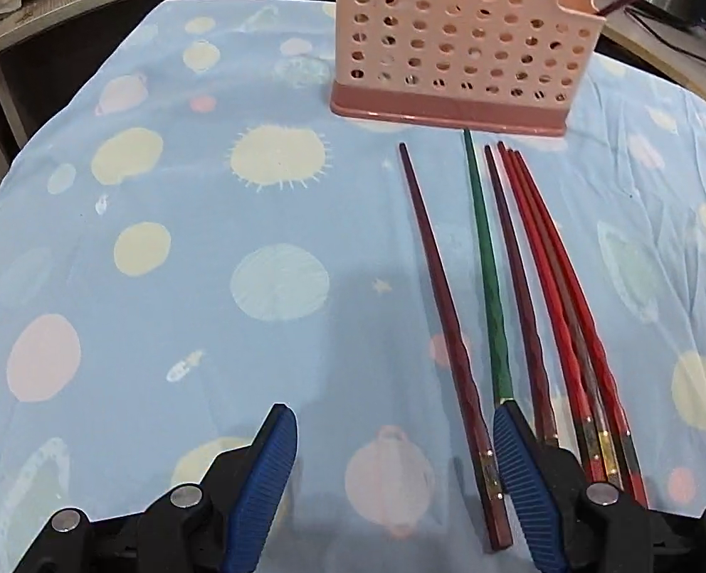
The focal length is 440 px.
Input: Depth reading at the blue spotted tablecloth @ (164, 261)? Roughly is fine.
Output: Around 21 centimetres
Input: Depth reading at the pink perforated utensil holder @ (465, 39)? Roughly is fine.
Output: Around 24 centimetres
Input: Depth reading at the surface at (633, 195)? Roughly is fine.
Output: Around 26 centimetres
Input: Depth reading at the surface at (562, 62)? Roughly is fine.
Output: Around 25 centimetres
